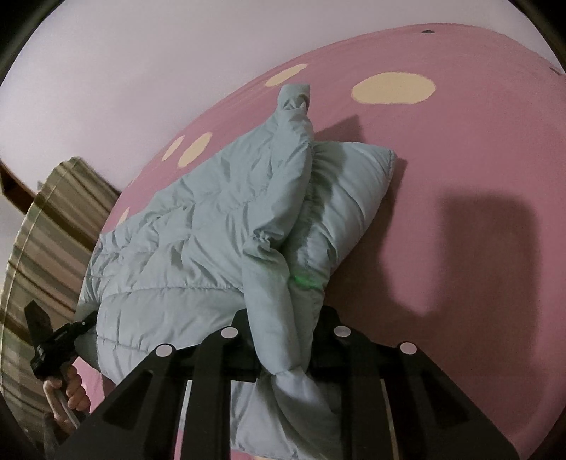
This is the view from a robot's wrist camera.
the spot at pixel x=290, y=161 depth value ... 4.3 inches.
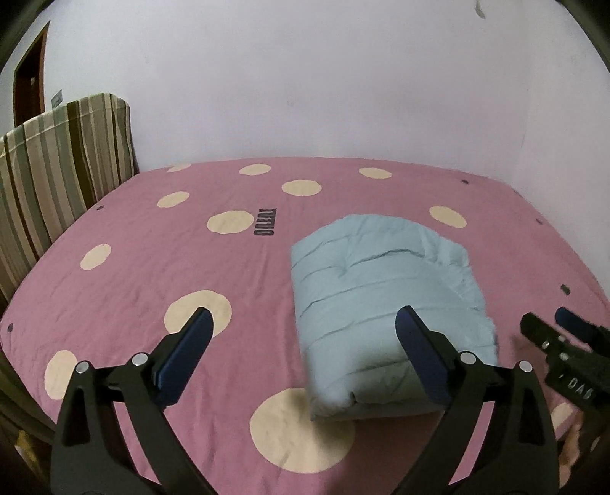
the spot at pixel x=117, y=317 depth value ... 12.2 inches.
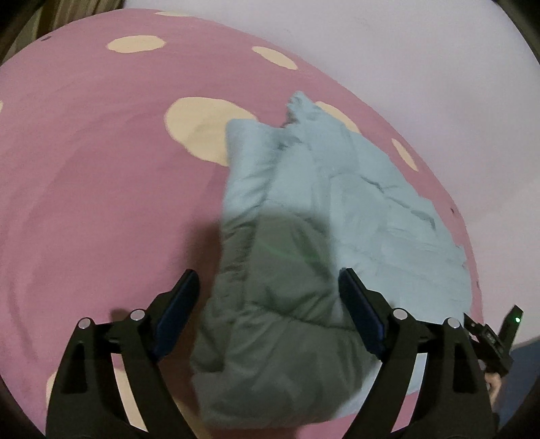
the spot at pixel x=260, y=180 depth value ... 6.1 inches.
